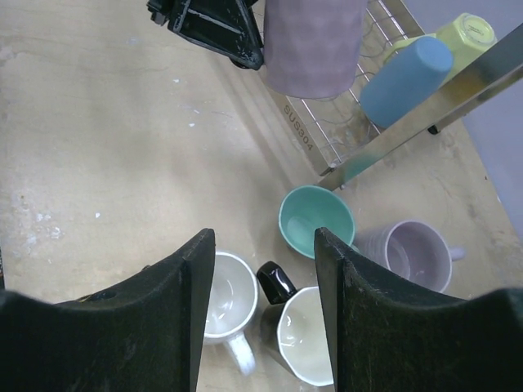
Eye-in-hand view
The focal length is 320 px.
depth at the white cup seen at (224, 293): 372 mm
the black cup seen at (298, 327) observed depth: 388 mm
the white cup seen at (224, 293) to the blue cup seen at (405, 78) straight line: 334 mm
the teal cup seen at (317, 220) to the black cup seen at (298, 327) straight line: 133 mm
